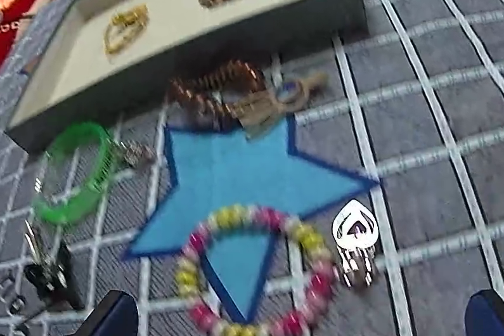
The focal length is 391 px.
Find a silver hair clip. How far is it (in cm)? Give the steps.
Position in the image: (355, 236)
Edge pixels: (336, 249), (379, 240)
Apparent span = sqrt((379 - 336)^2 + (249 - 240)^2) = 44 px
Physical span ≈ 1.7 cm
Depth = focal length * physical span / apparent span = 391 * 1.7 / 44 = 15.1 cm
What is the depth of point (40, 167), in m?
0.261
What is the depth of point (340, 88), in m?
0.206
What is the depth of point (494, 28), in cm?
19.8
